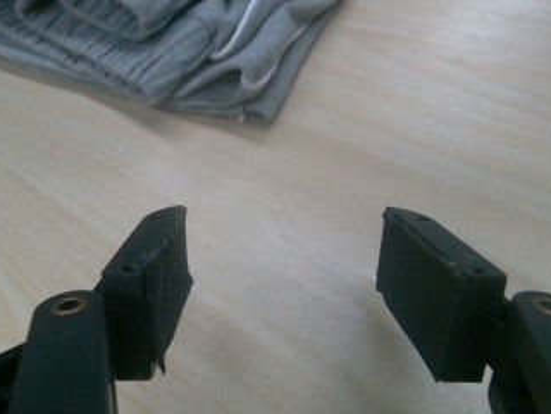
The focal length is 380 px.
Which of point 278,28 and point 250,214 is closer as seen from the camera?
point 250,214

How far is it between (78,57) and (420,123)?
166 millimetres

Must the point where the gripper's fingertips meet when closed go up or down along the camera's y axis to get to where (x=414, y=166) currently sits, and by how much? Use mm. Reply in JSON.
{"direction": "up", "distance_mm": 22}

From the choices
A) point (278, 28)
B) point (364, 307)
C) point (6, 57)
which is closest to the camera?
point (364, 307)

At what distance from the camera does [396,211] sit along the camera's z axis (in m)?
0.095

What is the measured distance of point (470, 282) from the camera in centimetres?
6.9

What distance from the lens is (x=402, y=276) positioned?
8.8cm

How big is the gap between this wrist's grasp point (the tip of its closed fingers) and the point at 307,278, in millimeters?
29

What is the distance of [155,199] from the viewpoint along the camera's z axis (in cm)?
15.4

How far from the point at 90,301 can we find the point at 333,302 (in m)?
0.084

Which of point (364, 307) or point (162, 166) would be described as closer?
point (364, 307)

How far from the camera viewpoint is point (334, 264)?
13.4 centimetres

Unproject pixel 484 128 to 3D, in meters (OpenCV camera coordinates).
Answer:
(0.083, -0.031, 0.155)

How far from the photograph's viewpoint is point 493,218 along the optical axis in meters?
0.137

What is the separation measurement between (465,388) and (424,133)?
0.308 ft

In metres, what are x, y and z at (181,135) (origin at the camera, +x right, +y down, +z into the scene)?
(-0.043, -0.033, 0.170)

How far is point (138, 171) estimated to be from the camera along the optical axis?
0.532ft

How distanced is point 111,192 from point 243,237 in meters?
0.064

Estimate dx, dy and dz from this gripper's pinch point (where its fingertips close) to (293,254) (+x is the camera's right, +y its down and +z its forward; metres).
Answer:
(0.006, 0.011, 0.024)

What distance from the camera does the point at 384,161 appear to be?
152 mm

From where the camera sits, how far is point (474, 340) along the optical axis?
0.073 m

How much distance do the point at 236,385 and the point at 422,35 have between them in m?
0.175

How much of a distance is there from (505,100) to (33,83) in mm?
235

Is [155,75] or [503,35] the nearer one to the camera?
[155,75]

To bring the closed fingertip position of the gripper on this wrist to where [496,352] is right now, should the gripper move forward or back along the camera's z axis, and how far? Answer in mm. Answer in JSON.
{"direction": "back", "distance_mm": 43}

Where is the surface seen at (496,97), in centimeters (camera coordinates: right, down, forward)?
(9.2, -4.6, 16.2)

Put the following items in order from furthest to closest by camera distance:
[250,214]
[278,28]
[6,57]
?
[6,57] > [278,28] > [250,214]
